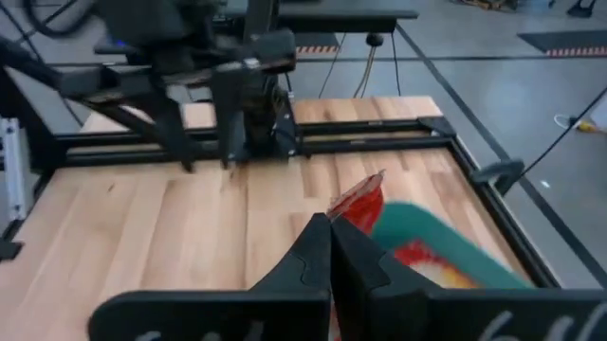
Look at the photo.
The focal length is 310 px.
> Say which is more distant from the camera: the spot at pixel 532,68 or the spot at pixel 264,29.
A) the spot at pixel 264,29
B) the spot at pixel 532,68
B
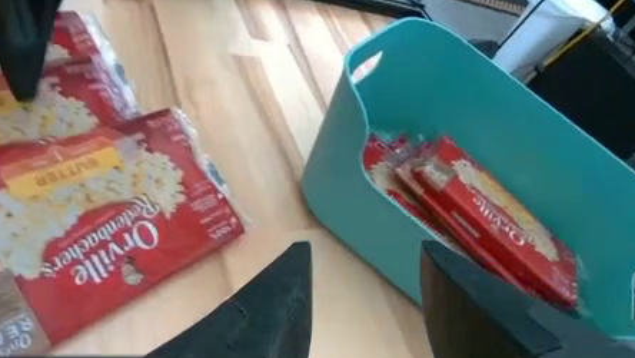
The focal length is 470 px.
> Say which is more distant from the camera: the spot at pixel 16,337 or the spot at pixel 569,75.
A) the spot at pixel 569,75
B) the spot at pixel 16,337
A
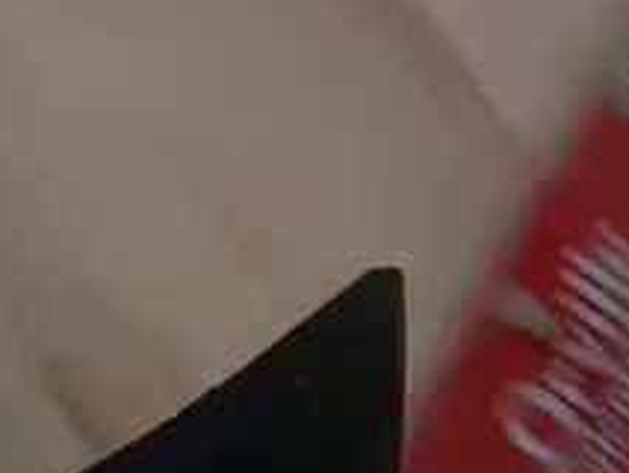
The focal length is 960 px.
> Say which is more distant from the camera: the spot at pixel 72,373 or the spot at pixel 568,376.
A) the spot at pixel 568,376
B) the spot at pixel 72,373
B
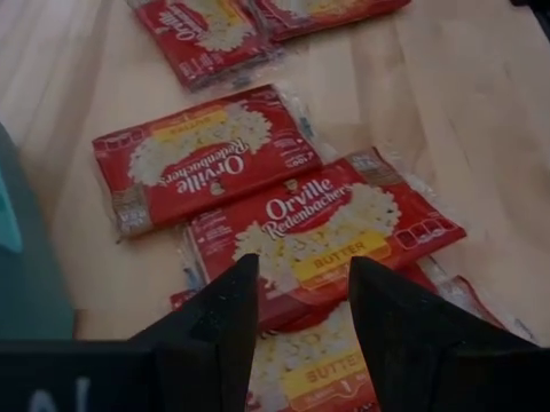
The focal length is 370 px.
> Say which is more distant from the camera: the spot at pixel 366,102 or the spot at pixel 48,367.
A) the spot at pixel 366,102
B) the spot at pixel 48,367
A
